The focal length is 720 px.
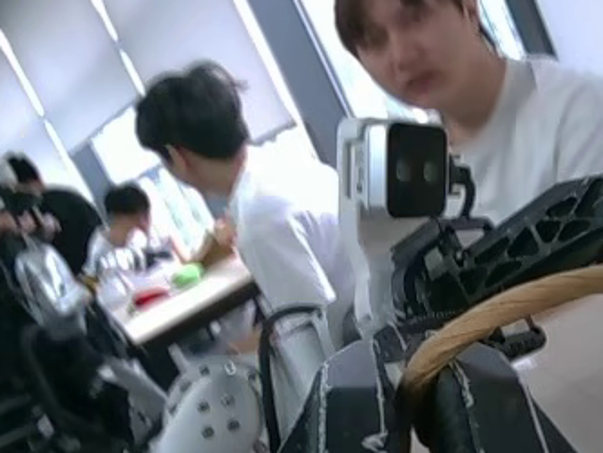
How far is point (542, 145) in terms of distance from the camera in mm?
917

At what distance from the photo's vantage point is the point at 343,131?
32.3 centimetres

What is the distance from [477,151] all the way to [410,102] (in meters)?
0.11

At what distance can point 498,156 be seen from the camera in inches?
36.77

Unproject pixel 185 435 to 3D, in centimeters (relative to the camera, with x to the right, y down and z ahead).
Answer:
(-5.4, 9.8, 33.0)

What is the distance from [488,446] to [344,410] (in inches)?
0.59

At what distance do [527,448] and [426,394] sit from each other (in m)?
0.02

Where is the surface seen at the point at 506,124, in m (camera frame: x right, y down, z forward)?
(0.268, -0.133, 0.934)

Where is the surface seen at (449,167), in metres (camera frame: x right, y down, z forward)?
(0.066, -0.026, 0.317)

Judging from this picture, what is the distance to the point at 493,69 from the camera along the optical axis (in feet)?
3.08

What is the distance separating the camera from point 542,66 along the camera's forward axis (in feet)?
3.08

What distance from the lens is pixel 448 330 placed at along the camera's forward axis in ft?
0.28

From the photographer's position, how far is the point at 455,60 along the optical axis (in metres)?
0.93

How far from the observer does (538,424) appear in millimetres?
70

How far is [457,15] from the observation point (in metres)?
0.93

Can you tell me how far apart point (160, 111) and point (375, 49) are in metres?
0.39
